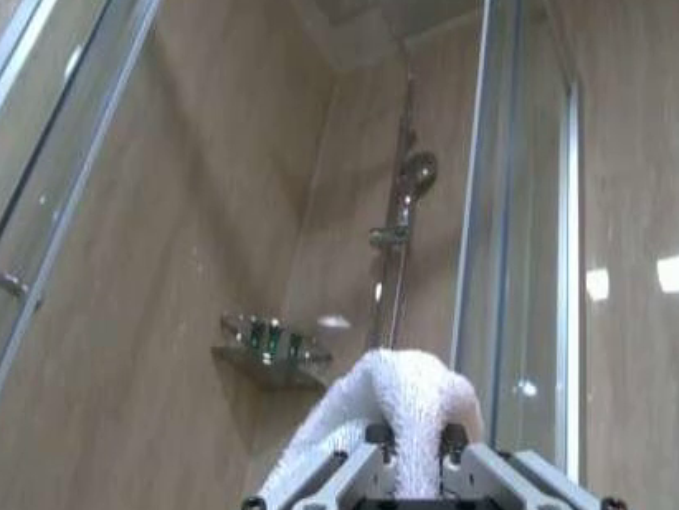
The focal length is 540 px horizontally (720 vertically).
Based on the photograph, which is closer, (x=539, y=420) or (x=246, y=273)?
(x=539, y=420)

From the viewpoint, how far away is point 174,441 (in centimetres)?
129.4

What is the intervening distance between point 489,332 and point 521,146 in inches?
13.15

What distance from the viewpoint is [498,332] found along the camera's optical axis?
764 mm

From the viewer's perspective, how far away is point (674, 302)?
3.324 ft

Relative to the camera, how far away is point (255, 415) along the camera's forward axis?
1500mm

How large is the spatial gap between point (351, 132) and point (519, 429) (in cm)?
116.0

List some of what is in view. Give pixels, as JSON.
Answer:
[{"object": "towel", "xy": [390, 401]}]

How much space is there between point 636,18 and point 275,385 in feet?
3.960

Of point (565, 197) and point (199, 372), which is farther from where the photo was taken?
point (199, 372)

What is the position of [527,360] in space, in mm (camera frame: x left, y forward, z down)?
(-316, 876, 133)

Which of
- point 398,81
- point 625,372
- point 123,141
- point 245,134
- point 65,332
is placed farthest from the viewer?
point 398,81

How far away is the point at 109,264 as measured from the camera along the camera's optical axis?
120.8cm

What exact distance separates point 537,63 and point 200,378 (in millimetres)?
986

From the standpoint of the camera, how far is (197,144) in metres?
1.442

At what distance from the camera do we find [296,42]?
1833 millimetres

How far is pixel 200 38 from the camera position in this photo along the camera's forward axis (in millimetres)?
1489

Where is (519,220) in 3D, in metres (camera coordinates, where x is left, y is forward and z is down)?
(-0.313, 0.912, -0.046)
